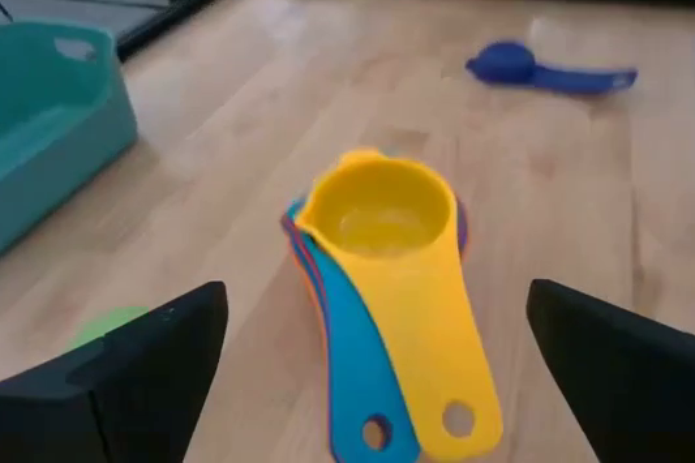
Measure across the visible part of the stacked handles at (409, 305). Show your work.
Real size ≈ 5.6 cm
Opposite edges: (321, 324), (467, 293)
Size in the image = √((467 - 321)² + (324 - 293)²) = 149 px
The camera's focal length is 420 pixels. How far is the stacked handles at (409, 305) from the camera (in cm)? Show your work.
Distance = focal length · real size / size in the image = 420 · 5.6 / 149 = 15.8 cm
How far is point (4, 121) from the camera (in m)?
0.359
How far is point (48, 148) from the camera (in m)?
0.273
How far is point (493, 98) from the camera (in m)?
0.351
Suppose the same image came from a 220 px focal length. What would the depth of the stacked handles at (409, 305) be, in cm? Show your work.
Distance = focal length · real size / size in the image = 220 · 5.6 / 149 = 8.3 cm
